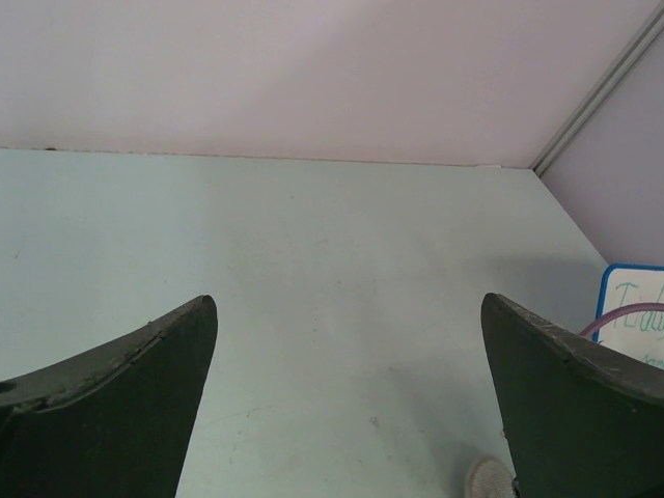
(1) Do you think pixel (181, 453) or pixel (355, 121) is closer to the camera?
Solution: pixel (181, 453)
(2) Do you think pixel (81, 141) or pixel (611, 409) is closer to the camera?
Solution: pixel (611, 409)
(3) Do you think pixel (320, 50) or pixel (288, 172) is closer to the camera?
Solution: pixel (320, 50)
(4) Camera distance of pixel (103, 278)? Use inches.
Solution: 19.6
